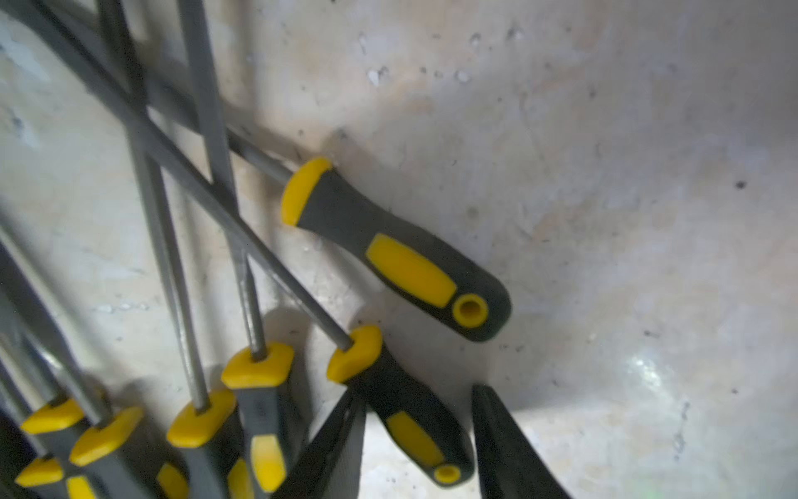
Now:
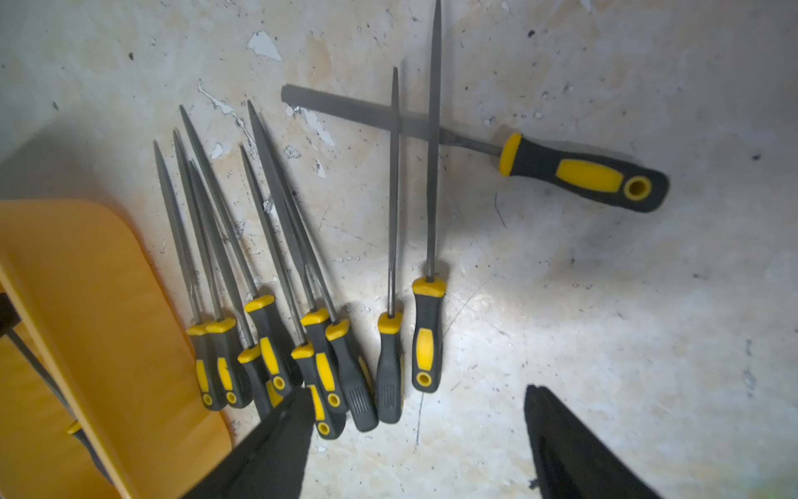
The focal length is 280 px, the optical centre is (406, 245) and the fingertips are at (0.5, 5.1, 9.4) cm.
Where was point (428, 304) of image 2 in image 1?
[259, 399]
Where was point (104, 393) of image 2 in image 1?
out of view
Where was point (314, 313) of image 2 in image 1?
[54, 411]
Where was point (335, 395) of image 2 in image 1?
out of view
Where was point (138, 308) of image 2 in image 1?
out of view
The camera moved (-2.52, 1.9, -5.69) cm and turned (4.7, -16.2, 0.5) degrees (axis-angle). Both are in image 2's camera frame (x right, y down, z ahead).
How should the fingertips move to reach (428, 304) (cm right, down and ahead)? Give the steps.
In image 1: (259, 399)
Lens distortion: small
With the camera's turn undone = (259, 399) rotated by (-4.7, 16.2, -0.5) degrees = (346, 414)
Disparity in y = 414 - 304 = 110 px
Pixels from centre = 414 - 245 = 169 px
Depth = (focal length · move down - pixels from centre · move ahead) / disparity = (280 · 1.9 - 169 · (-5.69)) / 110 = (532 - (-961.61)) / 110 = 1493.61 / 110 = 13.6 cm
Right of the camera ≈ 1.1 cm
Down from the camera ≈ 2.6 cm
From the fingertips = (right, down, depth) - fingertips = (1.1, 2.6, 13.6) - (0.5, 5.1, 9.4) = (0.6, -2.5, 4.2) cm
Between the fingers? no
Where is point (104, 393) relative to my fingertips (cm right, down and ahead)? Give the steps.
In image 1: out of view, so can't triangulate
Estimated depth ≈ 15.8 cm
Right of the camera ≈ -17.1 cm
Down from the camera ≈ 7.8 cm
From the fingertips = (right, down, depth) - fingertips = (-17.1, 7.8, 15.8) - (0.5, 5.1, 9.4) = (-17.6, 2.7, 6.4) cm
Between the fingers? no
